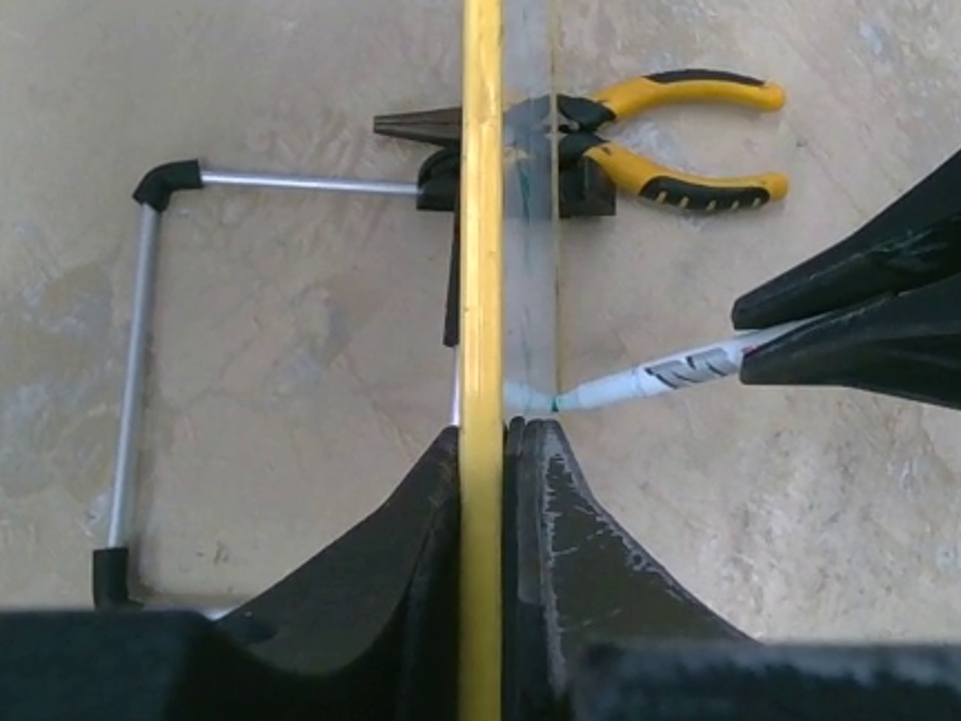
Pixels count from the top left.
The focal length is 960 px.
(1) Which way would you flick the white marker at (701, 363), left or right from the camera's view, to shrink its gap to the grey metal rod at (150, 216)?
Solution: left
(2) With the least rotation, the arm should get the white marker at (701, 363) off the edge of the image. Should the camera yaw left or right?
Solution: left
(3) To put the grey metal rod at (150, 216) at the image centre by sliding the object itself, should it move right or left?
Solution: right
